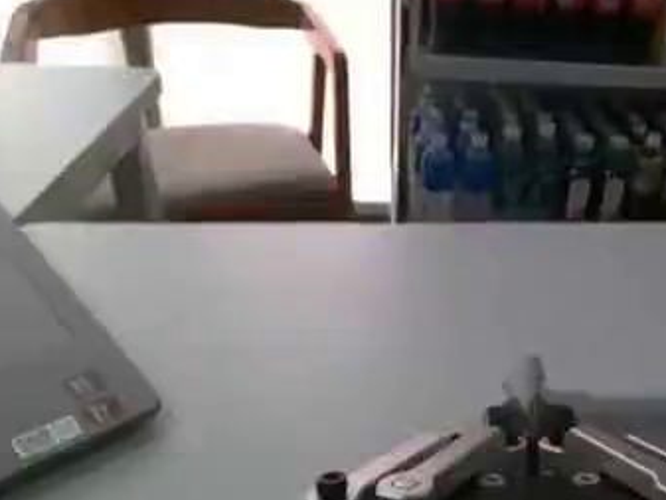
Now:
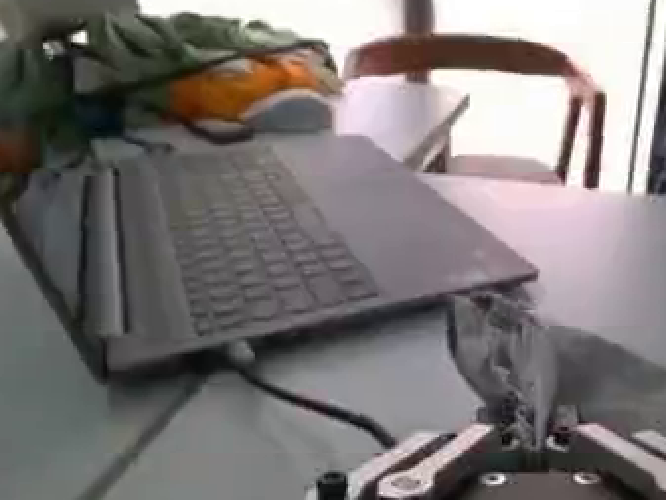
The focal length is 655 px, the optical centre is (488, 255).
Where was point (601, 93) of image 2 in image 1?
[342, 53]
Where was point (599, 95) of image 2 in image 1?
[340, 55]
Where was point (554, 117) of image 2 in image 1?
[300, 74]
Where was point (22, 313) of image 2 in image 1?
out of view
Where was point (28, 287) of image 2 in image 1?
out of view
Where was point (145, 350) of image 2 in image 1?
out of view
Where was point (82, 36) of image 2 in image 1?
out of view
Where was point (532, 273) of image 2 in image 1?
[158, 406]
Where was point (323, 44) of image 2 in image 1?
out of view
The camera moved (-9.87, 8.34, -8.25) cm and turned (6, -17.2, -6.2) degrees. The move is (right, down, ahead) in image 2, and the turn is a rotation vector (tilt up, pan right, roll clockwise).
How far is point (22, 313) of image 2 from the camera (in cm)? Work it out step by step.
Same point in image 1: out of view, so can't triangulate
Estimated depth ≈ 38.5 cm
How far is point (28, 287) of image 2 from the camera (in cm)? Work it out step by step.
Same point in image 1: out of view, so can't triangulate
Estimated depth ≈ 41.2 cm
